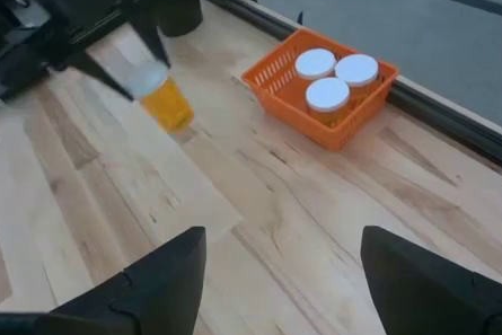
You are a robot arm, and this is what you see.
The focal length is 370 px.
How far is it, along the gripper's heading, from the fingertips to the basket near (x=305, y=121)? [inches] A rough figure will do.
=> Approx. 12 inches
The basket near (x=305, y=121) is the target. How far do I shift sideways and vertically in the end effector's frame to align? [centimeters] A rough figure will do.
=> 5 centimeters right / 3 centimeters down
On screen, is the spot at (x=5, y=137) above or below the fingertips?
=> Above
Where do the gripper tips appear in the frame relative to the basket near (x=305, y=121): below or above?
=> Below
